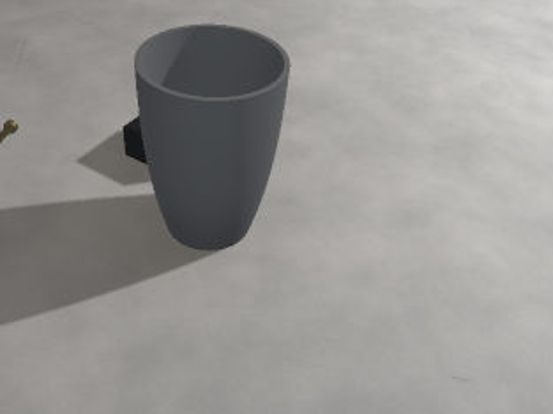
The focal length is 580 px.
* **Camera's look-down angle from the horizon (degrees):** 42
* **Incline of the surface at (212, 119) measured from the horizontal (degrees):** 90
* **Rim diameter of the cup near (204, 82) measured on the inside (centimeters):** 5.7
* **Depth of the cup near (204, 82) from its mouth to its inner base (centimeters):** 8.7
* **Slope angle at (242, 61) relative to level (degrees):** 89
